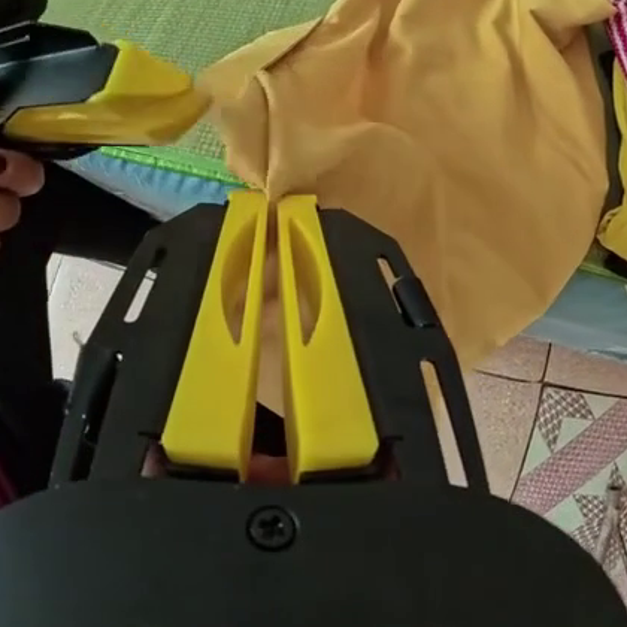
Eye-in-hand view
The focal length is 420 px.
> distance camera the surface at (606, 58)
From the lens, the surface at (606, 58) is about 15.5 inches away.
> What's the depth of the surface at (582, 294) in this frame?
From where the picture was taken, the surface at (582, 294) is about 16.4 inches away.
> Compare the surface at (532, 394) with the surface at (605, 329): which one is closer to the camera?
Looking at the surface at (532, 394) and the surface at (605, 329), what sits nearer the lens is the surface at (605, 329).
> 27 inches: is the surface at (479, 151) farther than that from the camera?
Nope
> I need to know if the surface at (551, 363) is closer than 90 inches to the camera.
Yep
